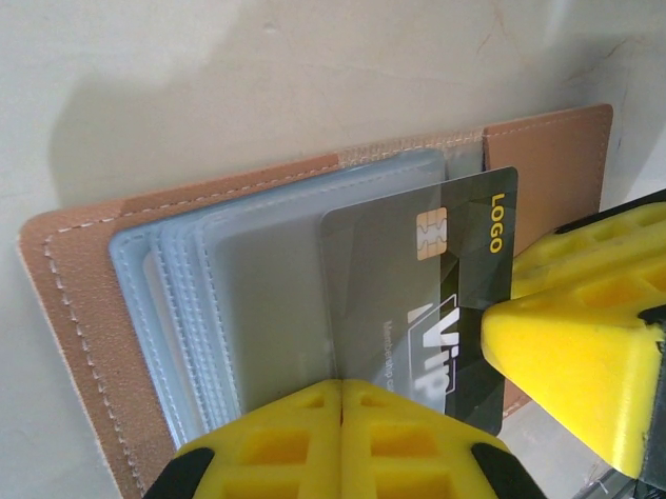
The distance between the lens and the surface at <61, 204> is sixty-seven millimetres.
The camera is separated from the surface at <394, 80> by ninety-three millimetres.
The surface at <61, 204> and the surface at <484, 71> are one hundred millimetres apart.
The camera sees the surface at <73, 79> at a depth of sixty-four millimetres.
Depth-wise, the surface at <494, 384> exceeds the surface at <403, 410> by forty-five millimetres.
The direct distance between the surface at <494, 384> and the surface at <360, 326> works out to fifty-seven millimetres.
